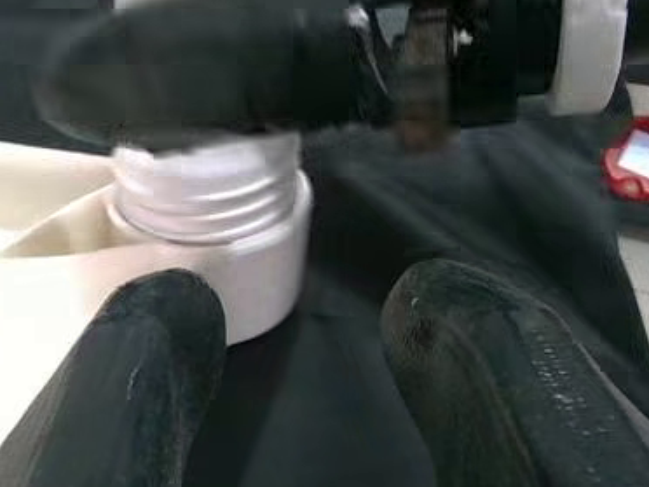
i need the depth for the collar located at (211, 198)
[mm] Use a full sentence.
Seen from the camera, the collar located at (211, 198) lies at a depth of 170 mm.
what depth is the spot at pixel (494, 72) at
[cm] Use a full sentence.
Relative to the camera, the spot at pixel (494, 72) sits at a depth of 13.5 cm.
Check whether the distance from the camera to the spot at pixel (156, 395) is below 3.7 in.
Yes.
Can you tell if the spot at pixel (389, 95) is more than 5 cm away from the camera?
Yes.
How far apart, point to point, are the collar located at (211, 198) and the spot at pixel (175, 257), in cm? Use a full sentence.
Taking depth into account, the collar located at (211, 198) and the spot at pixel (175, 257) are 1.8 cm apart.
